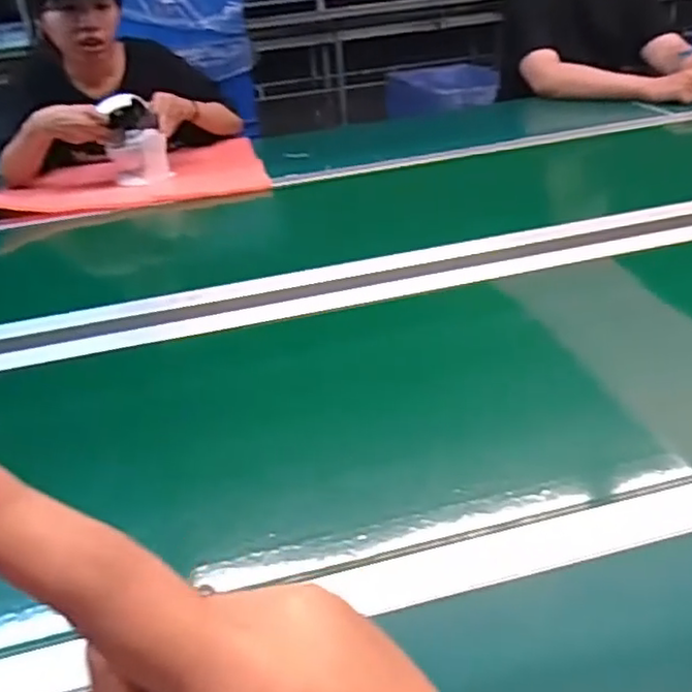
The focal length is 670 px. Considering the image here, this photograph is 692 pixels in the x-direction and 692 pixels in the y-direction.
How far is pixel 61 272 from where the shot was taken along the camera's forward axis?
4.462 feet

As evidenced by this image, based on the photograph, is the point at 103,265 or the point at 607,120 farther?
the point at 607,120

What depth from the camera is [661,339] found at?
798 mm

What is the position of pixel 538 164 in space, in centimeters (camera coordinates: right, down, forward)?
(50.4, -47.5, 176.4)

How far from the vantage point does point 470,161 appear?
179.8 cm

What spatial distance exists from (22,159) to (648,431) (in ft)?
3.897

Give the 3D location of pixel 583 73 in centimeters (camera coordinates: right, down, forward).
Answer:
(55.8, -64.0, 158.5)

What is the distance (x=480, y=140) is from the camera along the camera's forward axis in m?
2.001

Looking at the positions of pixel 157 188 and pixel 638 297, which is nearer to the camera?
pixel 638 297

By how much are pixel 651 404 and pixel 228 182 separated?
2.802 ft

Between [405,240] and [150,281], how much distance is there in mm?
728

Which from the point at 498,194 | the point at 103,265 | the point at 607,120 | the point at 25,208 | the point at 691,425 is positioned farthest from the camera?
the point at 498,194

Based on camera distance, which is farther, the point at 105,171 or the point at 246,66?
the point at 246,66

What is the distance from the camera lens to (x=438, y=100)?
266.0cm

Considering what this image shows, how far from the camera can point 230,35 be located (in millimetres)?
2255

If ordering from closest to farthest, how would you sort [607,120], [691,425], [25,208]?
[691,425]
[25,208]
[607,120]

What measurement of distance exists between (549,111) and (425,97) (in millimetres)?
990

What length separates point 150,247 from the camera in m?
1.464

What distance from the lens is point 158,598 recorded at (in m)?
0.128

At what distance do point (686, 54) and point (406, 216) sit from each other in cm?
79.7

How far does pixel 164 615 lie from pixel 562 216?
5.969 ft

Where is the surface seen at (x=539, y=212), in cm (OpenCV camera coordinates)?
(52.6, -36.3, 183.0)

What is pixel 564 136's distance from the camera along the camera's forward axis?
165.4 centimetres
